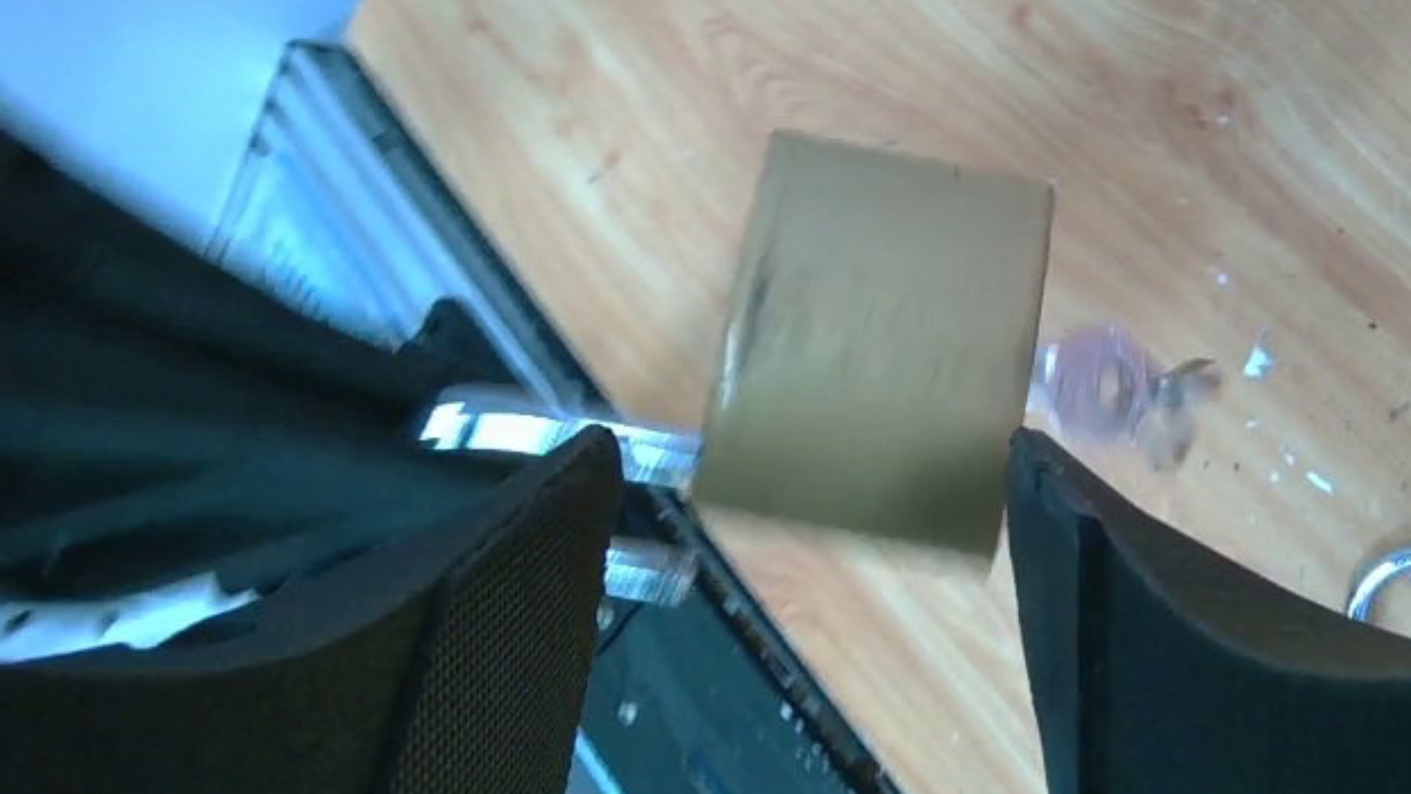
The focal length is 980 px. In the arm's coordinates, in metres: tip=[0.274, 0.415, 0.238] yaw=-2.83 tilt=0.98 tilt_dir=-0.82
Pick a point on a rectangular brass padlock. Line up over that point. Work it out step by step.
Rectangular brass padlock: pixel (888, 293)
Going straight down, the gripper lands at: (832, 447)
Gap right in the image ~ 0.004 m
Gap up in the image ~ 0.024 m
Image right, in the arm's axes = (cos(yaw), sin(yaw)) = (cos(-2.83), sin(-2.83)) = (-0.952, -0.307)
Image up, in the arm's axes = (-sin(yaw), cos(yaw)) = (0.307, -0.952)
Move = gap right * image right + gap up * image up = 0.004 * (-0.952, -0.307) + 0.024 * (0.307, -0.952) = (0.004, -0.024) m
New position = tip + move = (0.274, 0.415) + (0.004, -0.024) = (0.278, 0.391) m
Length of the move = sqrt(0.004**2 + (-0.024)**2) = 0.024 m
Already lined up (within 0.02 m)? 0.024 >= 0.02, so no
